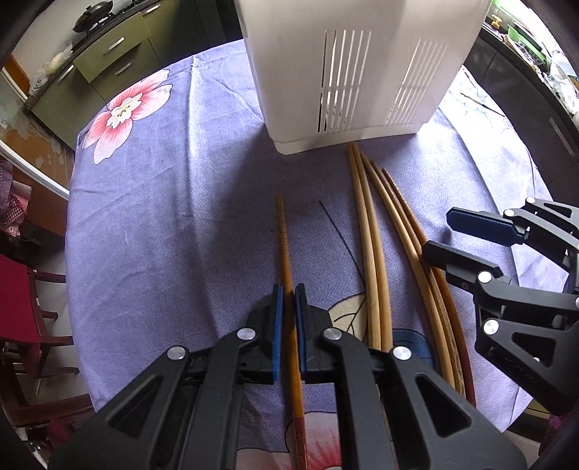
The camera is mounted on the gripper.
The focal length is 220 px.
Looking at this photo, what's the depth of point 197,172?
15.9 centimetres.
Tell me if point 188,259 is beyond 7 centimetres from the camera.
Yes.
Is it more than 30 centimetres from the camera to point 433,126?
No.
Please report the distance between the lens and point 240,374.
6.6 centimetres.
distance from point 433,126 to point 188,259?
24.6 centimetres.
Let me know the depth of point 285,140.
14.0 centimetres.
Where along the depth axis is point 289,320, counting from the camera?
12.3 centimetres.
